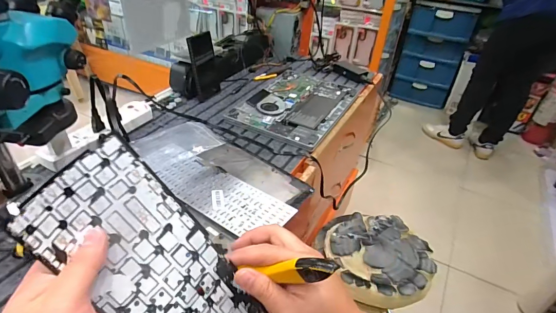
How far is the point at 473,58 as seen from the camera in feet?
8.23

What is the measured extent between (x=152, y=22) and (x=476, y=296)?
146.4cm

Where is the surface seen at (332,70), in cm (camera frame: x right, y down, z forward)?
(18.2, -28.9, 116.6)

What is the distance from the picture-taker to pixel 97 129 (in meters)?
0.70

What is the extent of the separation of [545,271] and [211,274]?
147.3 cm

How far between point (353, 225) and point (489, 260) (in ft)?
2.73

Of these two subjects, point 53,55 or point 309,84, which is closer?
point 53,55

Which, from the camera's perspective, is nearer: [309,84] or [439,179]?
[309,84]

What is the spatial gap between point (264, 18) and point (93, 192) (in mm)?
1045

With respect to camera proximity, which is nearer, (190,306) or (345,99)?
(190,306)

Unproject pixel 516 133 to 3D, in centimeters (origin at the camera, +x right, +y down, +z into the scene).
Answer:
(158.5, -15.0, 234.2)

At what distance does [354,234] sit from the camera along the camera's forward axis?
97.7 cm

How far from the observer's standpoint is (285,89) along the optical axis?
999 mm

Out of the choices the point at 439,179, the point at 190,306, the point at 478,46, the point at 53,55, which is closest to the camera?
the point at 190,306

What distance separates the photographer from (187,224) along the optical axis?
1.003 feet

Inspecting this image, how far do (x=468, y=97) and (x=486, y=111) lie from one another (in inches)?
8.20

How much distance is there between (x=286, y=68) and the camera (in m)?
1.13

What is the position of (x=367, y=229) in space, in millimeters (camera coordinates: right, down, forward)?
(265, 218, 1010)

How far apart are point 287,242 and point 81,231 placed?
0.20 meters

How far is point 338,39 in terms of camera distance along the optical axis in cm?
169.9

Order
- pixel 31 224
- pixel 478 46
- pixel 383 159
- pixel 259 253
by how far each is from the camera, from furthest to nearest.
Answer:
1. pixel 478 46
2. pixel 383 159
3. pixel 259 253
4. pixel 31 224

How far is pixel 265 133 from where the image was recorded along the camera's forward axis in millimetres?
798

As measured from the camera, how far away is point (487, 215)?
5.273 feet
